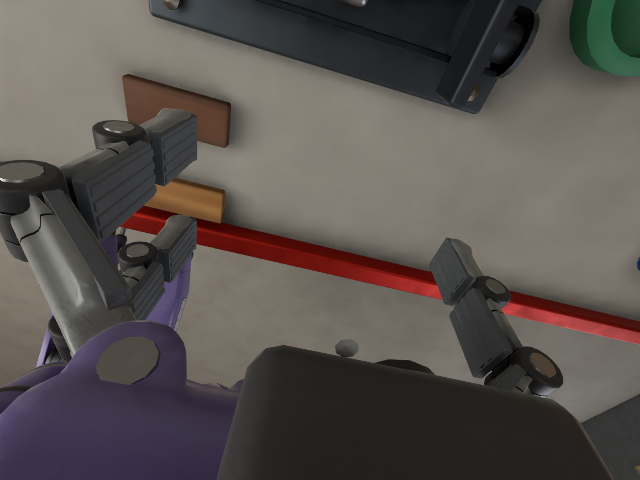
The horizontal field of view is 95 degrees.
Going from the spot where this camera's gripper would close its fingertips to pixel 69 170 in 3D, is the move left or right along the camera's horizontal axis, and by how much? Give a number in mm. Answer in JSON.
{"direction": "left", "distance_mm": 66}

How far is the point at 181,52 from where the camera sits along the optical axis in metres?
0.269

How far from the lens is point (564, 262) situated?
0.391 meters

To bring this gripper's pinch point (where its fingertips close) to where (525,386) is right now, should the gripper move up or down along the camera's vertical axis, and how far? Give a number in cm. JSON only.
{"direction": "down", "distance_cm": 5.5}

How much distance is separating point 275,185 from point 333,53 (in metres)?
0.148

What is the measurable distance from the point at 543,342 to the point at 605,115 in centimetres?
194.7

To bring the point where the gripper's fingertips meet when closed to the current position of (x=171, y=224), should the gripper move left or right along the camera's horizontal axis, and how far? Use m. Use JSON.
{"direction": "left", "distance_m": 0.075}

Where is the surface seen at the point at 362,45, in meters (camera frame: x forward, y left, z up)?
(0.248, -0.036, 0.163)

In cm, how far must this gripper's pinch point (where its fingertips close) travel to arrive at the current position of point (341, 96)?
18.4

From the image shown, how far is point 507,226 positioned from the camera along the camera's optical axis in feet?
1.189

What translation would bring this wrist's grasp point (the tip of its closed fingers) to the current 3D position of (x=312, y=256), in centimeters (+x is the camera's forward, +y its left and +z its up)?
(22.3, 1.1, -3.1)

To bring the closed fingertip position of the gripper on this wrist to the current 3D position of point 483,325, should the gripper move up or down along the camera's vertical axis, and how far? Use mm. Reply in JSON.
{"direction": "down", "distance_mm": 42}

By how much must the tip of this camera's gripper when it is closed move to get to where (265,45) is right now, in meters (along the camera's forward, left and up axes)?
(0.098, 0.048, 0.156)

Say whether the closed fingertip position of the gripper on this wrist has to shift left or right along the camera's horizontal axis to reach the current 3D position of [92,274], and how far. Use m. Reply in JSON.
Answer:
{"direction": "left", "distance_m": 0.042}

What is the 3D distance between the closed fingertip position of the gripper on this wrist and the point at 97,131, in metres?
0.097

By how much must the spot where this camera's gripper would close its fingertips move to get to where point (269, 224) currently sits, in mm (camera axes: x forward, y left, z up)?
(227, 66, 10)

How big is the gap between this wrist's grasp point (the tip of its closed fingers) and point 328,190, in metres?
0.198

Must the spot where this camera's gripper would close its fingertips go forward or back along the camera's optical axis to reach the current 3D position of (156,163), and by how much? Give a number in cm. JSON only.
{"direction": "back", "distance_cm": 4.7}

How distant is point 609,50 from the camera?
229 millimetres

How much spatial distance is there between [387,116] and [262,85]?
0.409ft
